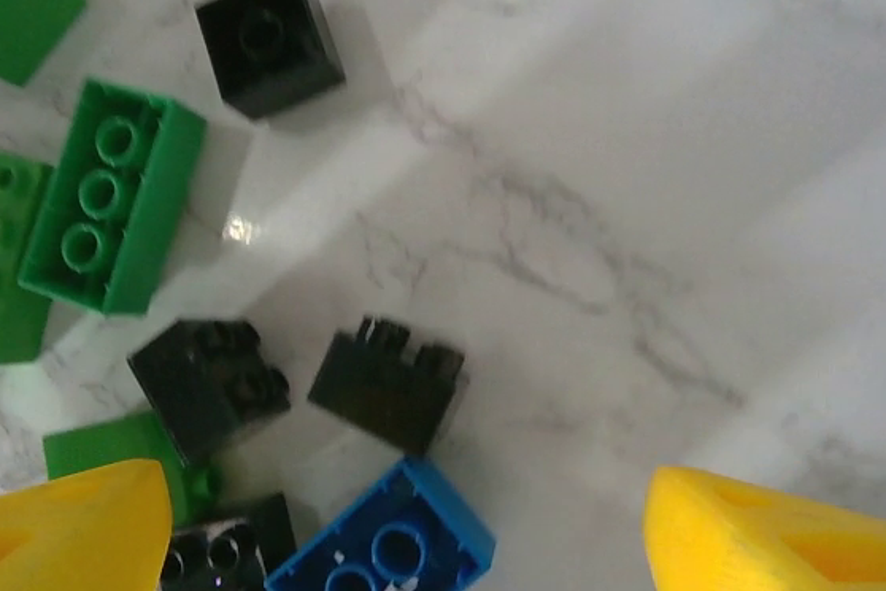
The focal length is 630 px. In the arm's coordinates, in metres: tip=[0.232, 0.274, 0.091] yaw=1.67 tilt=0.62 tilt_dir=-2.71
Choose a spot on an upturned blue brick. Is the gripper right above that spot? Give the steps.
Upturned blue brick: pixel (380, 561)
Spot straight below the gripper: (475, 431)
Offset right in the picture ≈ -0.021 m
Offset up in the picture ≈ -0.028 m
Picture right, in the arm's axes = (cos(yaw), sin(yaw)) = (cos(1.67), sin(1.67)) = (-0.099, 0.995)
Picture up, in the arm's axes = (-sin(yaw), cos(yaw)) = (-0.995, -0.099)
Move = offset right · picture right + offset up · picture up = -0.021 · (-0.099, 0.995) + (-0.028) · (-0.995, -0.099) = (0.030, -0.018) m
Target = tip + move = (0.232, 0.274) + (0.030, -0.018) = (0.262, 0.256) m
Distance to move = √(0.030² + (-0.018)²) = 0.035 m
Lined up (within 0.02 m)? 0.035 ≥ 0.02, so no
